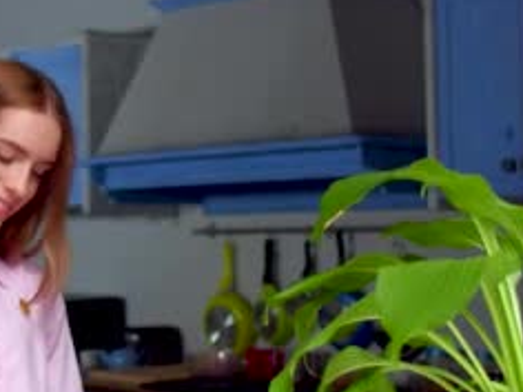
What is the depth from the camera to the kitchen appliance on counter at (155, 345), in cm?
531.6
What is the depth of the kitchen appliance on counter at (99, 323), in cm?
544.5
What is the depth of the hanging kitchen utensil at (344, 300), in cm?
455.5
